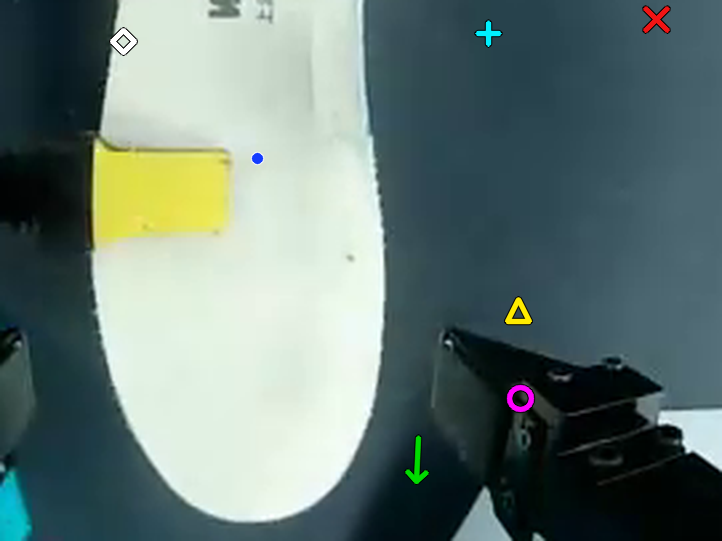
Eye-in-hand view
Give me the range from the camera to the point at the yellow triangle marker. 35.0 centimeters.
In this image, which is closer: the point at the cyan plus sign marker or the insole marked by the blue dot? The insole marked by the blue dot.
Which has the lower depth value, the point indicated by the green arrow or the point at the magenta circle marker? The point at the magenta circle marker.
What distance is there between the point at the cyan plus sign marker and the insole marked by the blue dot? 18.6 centimeters.
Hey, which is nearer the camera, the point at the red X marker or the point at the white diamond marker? The point at the white diamond marker.
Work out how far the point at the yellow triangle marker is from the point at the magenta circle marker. 27.5 centimeters.
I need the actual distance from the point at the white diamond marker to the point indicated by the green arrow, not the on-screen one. 37.7 centimeters.
